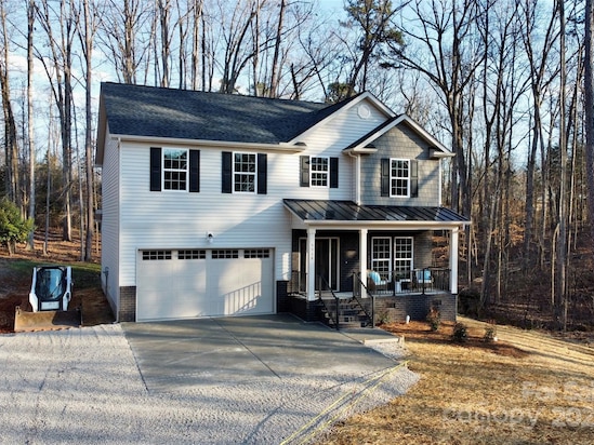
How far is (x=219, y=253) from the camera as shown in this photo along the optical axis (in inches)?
577

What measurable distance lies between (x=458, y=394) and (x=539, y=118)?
57.0ft

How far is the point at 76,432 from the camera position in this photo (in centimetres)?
654

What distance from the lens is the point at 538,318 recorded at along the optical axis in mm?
21224

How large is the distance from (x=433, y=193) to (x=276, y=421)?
12.0m

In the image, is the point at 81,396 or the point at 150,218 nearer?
the point at 81,396

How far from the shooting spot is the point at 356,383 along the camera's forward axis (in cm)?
880

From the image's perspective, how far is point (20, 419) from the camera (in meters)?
6.93

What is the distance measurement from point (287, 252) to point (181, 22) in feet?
68.1

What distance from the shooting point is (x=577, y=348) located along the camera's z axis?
45.0 feet

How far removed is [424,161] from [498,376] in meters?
8.82

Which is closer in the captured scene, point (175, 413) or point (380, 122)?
point (175, 413)

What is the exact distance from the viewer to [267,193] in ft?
49.3

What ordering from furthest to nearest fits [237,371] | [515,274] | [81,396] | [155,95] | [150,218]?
1. [515,274]
2. [155,95]
3. [150,218]
4. [237,371]
5. [81,396]

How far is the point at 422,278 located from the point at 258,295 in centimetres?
556

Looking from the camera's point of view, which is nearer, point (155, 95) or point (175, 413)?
point (175, 413)

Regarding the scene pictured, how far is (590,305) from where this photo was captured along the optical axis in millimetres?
21758

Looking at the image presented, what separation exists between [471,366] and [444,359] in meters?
0.66

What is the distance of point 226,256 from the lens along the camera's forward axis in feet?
48.5

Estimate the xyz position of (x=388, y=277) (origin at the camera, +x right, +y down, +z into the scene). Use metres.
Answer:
(3.14, 1.87, 16.47)

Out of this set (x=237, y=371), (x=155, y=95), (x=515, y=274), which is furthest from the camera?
(x=515, y=274)

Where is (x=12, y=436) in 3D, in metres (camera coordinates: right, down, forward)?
(-3.83, 2.89, 6.38)

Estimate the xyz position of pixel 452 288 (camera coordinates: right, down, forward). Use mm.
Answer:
(5106, 2182, 15836)
